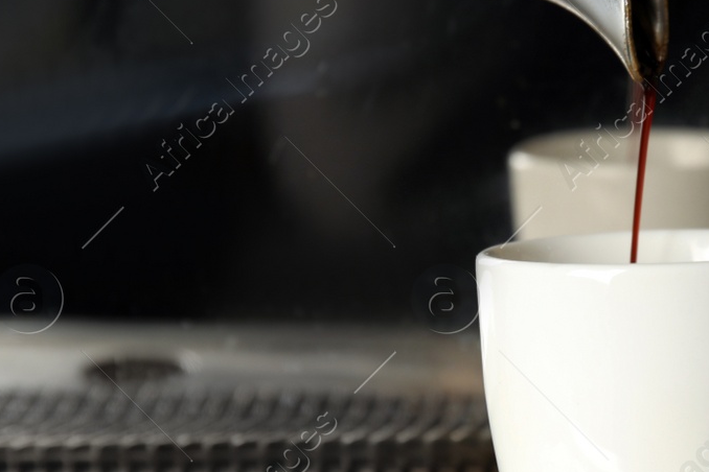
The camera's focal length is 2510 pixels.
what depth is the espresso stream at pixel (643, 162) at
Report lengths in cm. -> Depth: 44.2 centimetres.
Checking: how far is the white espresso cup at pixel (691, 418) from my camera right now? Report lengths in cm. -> I'd say 40.9 centimetres.
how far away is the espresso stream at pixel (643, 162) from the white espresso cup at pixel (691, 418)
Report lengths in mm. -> Roughly 53 millimetres in a straight line.
